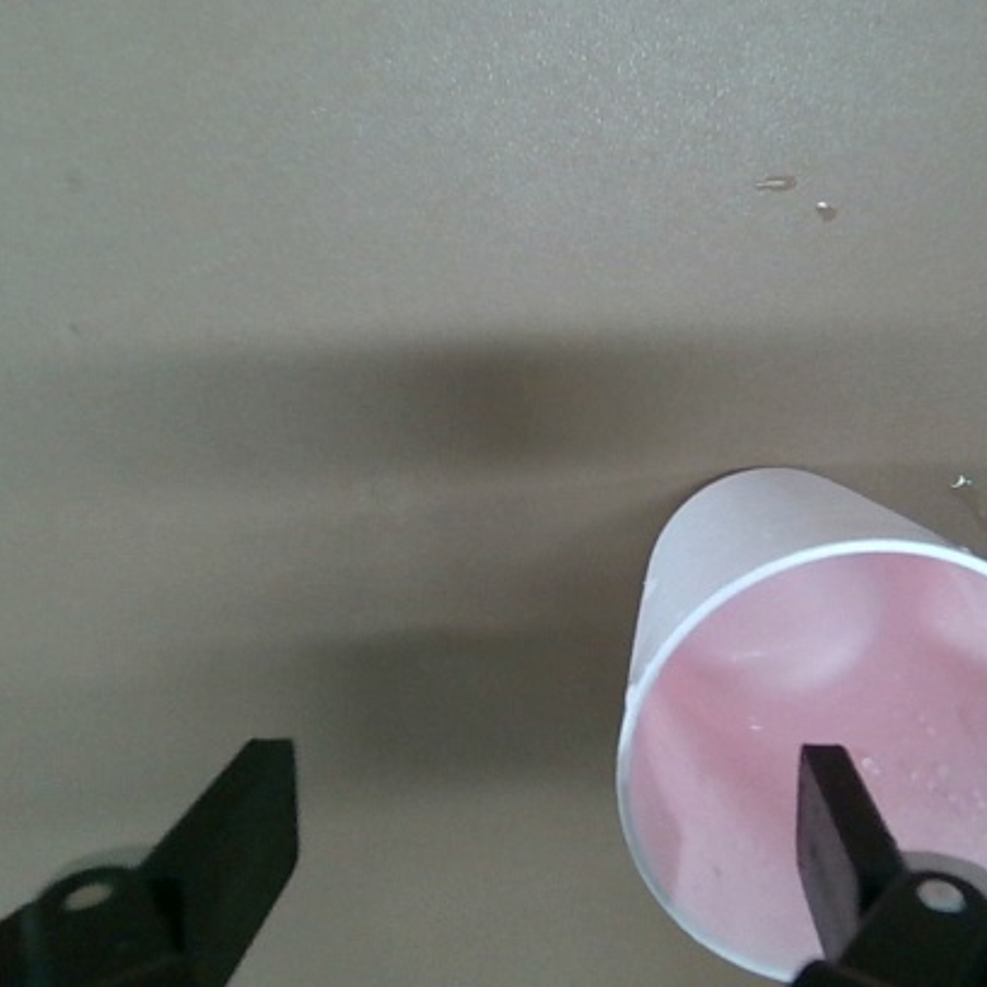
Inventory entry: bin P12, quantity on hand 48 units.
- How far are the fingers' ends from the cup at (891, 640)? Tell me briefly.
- From the fingertips, the distance to the cup at (891, 640) comes to 8.4 cm.
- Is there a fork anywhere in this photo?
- No, there isn't.
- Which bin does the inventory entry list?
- Bin P12
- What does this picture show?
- A white cup with a pink inside sits on a plain brownish-grey surface, with two black gripper fingers at the bottom of the view.
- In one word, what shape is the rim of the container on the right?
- Round
